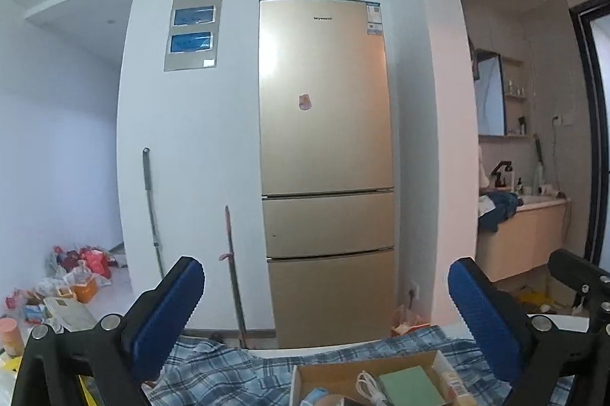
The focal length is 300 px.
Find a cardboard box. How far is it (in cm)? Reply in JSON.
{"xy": [339, 378], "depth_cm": 39.9}
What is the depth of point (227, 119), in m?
1.56
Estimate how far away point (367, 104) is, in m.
1.16
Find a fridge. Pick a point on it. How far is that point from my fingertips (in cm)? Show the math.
Where the fingertips would meet: pixel (326, 250), depth ≈ 13.1 cm
Fridge: pixel (325, 116), depth ≈ 113.3 cm
Forward = object depth − fingertip depth = 113.3 − 13.1 = 100.2 cm
Right of the fingertips ≈ -0.4 cm
Down from the fingertips ≈ -25.3 cm
Straight-line distance = √(forward² + right² + down²) = √(100.2² + (-0.4)² + (-25.3)²) = 103.3 cm
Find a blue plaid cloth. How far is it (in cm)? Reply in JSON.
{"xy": [223, 401], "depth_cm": 31.5}
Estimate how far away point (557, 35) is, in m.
1.53
